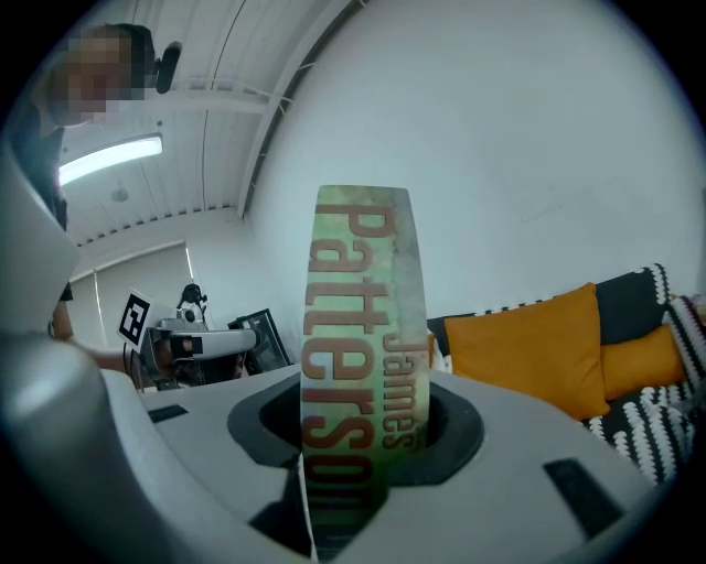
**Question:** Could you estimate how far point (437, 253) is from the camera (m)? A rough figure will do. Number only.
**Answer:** 0.66

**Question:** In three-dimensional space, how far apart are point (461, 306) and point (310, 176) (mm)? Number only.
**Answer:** 1263

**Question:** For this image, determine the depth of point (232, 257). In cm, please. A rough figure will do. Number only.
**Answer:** 211

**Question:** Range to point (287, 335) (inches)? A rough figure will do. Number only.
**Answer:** 92

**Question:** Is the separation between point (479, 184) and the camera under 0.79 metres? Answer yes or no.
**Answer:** Yes.

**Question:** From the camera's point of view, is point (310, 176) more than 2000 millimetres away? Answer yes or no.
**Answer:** No.

